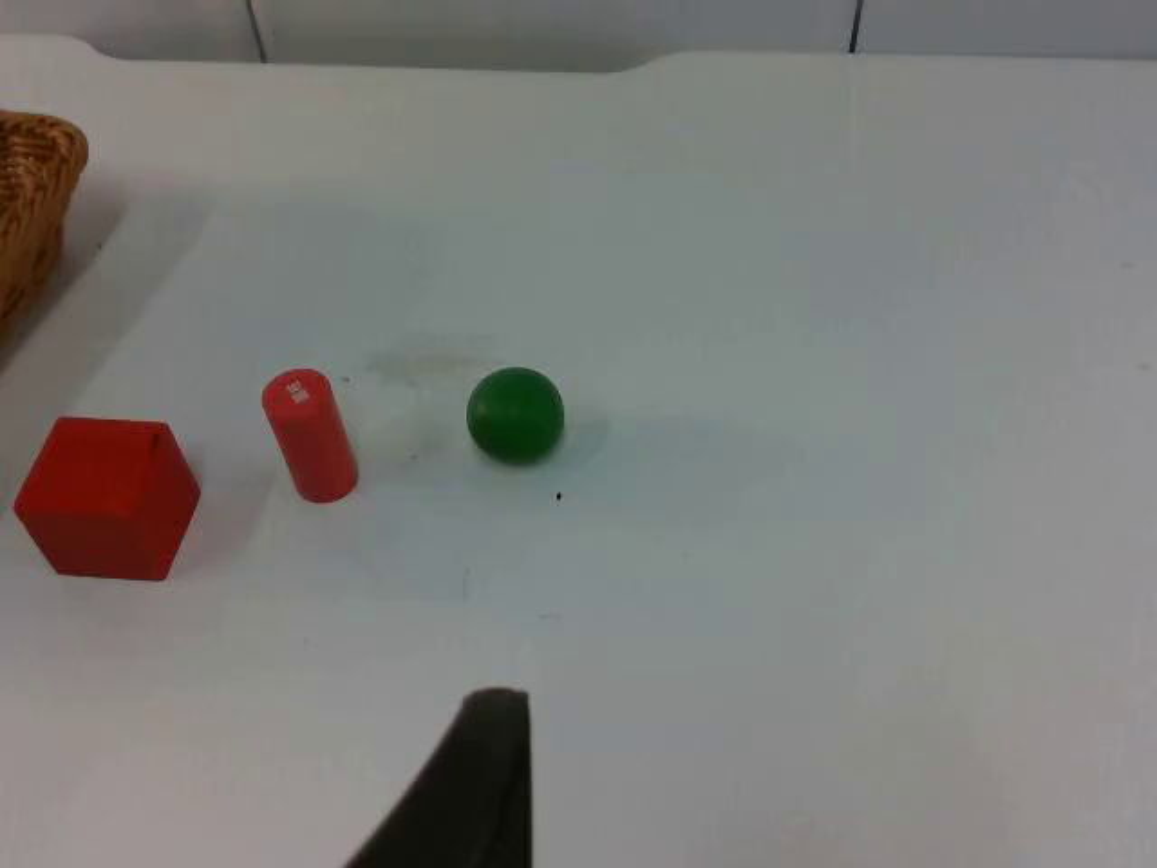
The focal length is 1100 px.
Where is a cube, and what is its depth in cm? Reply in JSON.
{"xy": [107, 498], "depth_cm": 44.8}
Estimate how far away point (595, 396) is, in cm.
53.8
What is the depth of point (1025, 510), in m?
0.482
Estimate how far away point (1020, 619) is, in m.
0.447
